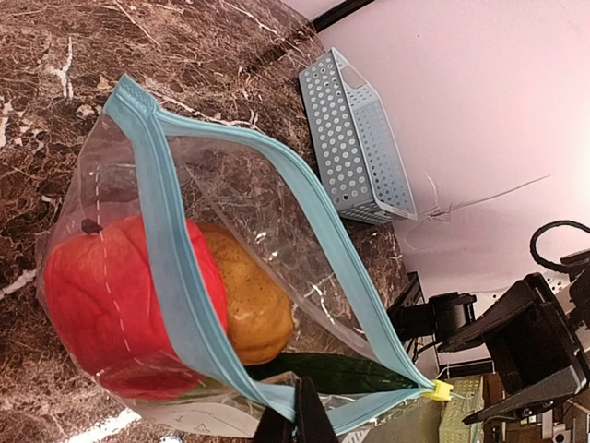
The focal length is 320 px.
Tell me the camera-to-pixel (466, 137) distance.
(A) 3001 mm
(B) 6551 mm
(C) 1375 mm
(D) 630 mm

(D)

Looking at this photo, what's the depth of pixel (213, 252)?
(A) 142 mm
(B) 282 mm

(A)

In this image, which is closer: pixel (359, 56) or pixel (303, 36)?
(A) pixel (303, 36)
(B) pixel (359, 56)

(A)

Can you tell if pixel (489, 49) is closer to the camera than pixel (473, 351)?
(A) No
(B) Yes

(B)

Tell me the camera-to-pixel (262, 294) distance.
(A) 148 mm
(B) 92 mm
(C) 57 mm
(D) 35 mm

(A)

